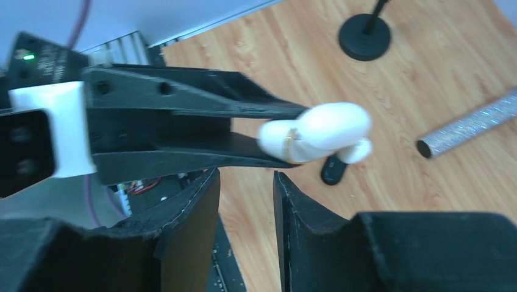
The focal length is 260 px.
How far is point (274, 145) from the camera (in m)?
0.136
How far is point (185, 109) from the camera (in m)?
0.150
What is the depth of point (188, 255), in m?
0.083
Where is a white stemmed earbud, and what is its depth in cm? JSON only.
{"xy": [329, 130], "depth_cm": 12.1}
